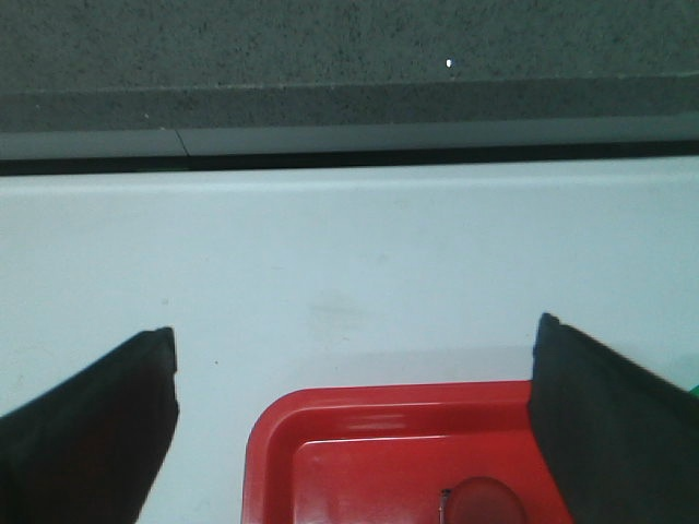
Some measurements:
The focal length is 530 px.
(1) How far is pixel (447, 202) from me, looking through this camera?
Solution: 17.0 inches
(2) Compare pixel (132, 423) with pixel (103, 218): which one is closer to the camera?
Solution: pixel (132, 423)
(3) Please compute the straight-line distance between pixel (115, 215) and pixel (60, 498).
Solution: 15.7 inches
(4) how far away is pixel (115, 215) from the camera in this shot
Solution: 17.1 inches
(5) Give the depth of pixel (60, 498) relative to the camera.
Solution: 2.8 inches
(6) What is the true 3D distance from pixel (132, 423) to pixel (399, 18)?
Solution: 14.5 inches
(7) is pixel (399, 18) further away than 10 inches from cam
Solution: yes
(8) What is the direct line distance between pixel (568, 245) and pixel (103, 218)?
Solution: 14.4 inches
